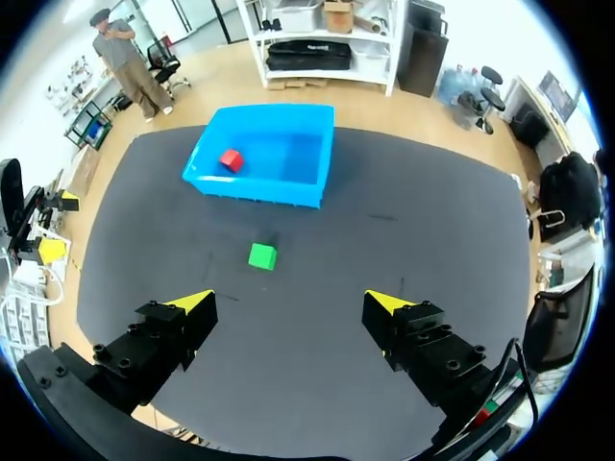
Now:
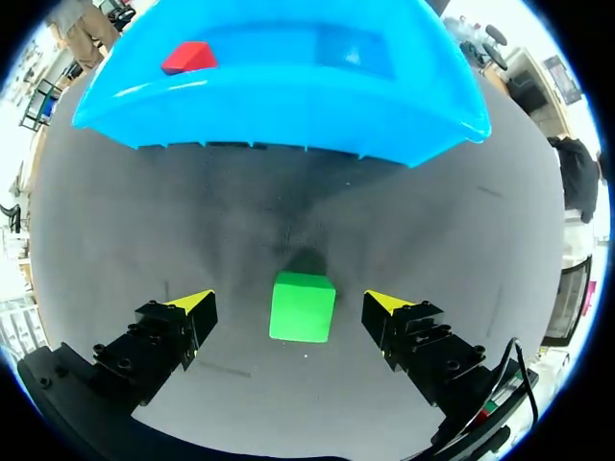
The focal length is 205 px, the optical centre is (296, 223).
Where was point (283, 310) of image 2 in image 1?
[255, 253]
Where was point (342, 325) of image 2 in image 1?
[283, 274]
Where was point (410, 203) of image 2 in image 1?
[318, 224]
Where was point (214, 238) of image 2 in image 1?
[237, 234]
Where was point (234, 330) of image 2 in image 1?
[237, 273]
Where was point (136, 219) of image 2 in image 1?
[203, 225]
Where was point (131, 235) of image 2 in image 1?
[198, 231]
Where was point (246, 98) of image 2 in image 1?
[250, 186]
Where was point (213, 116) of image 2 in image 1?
[242, 190]
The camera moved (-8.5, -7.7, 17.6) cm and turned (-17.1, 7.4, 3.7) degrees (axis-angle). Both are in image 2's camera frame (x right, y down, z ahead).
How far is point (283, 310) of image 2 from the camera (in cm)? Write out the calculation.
In image 1: (255, 253)
Lens distortion: too large to triangulate
Depth by eye ~ 8.9 cm
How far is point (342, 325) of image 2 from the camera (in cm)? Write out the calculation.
In image 1: (283, 274)
Lens distortion: too large to triangulate
Depth by eye ~ 11.7 cm
